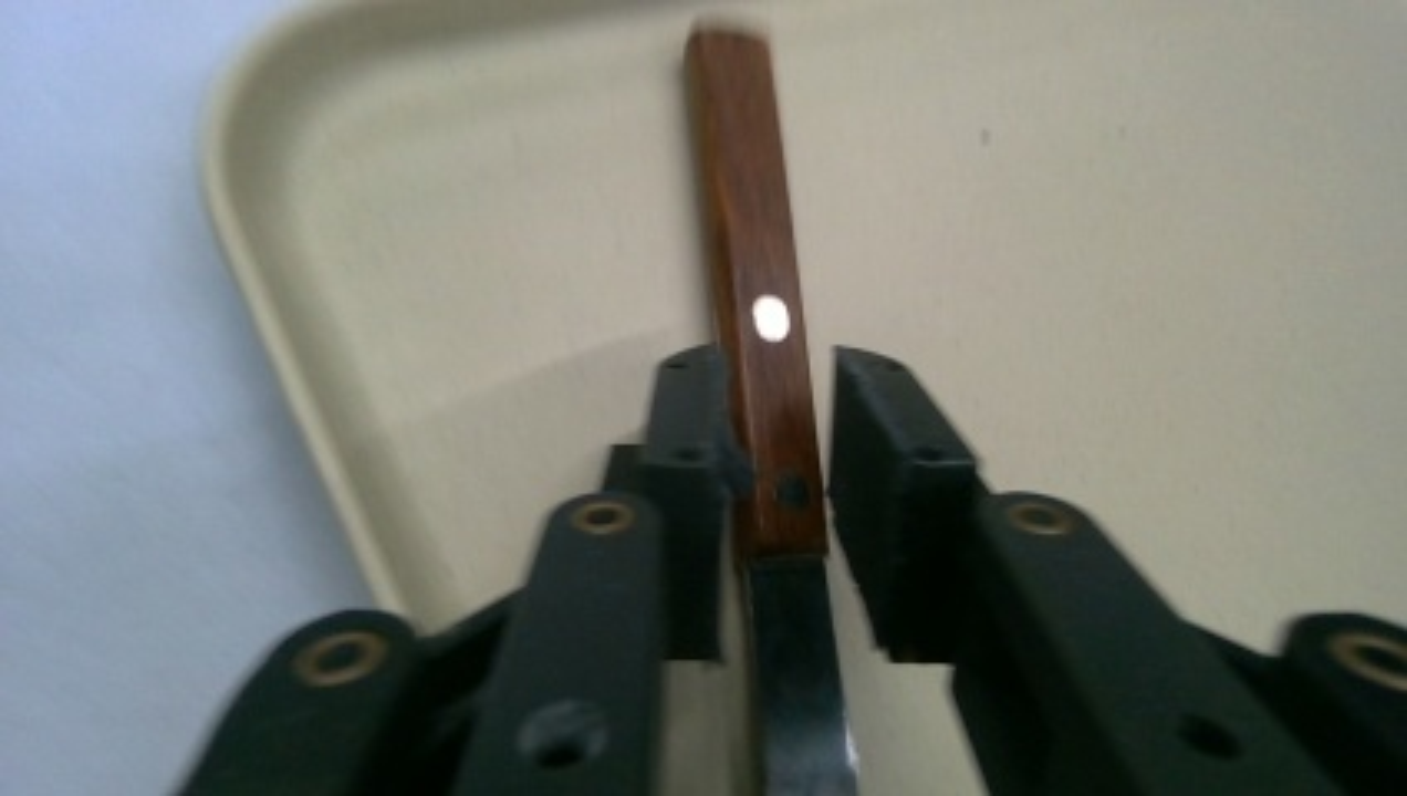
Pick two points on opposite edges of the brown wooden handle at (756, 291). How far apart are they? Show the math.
Real size ≈ 1.3 cm
Endpoints: (714, 296), (796, 288)
Apparent size = √((796 − 714)² + (296 − 288)²) = 82 px
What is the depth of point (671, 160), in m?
0.132
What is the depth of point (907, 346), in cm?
13.6
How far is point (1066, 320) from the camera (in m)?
0.151
